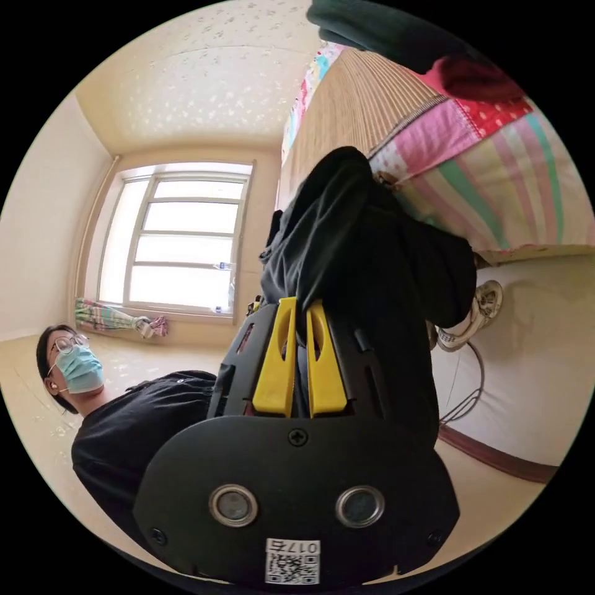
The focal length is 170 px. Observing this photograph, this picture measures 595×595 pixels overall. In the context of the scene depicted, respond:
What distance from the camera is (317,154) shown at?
0.478m

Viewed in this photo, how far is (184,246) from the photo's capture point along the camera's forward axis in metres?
1.825

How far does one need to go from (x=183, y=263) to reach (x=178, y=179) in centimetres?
133.8

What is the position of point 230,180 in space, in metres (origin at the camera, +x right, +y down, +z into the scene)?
(-0.938, -1.748, 1.953)

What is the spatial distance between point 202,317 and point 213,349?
37.5 cm

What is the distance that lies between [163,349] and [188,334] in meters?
0.326

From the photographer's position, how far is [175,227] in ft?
5.844

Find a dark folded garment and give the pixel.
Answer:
[384,31]

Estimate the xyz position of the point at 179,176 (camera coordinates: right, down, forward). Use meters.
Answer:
(-1.676, -1.820, 1.717)

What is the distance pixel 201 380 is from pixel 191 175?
2.751m

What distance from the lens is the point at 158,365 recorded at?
112.2 centimetres

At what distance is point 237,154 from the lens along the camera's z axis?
1.712m

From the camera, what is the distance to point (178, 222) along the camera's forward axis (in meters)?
1.788

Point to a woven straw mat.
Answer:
(334,123)

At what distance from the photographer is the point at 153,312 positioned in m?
1.584

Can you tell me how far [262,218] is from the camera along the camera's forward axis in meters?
1.827
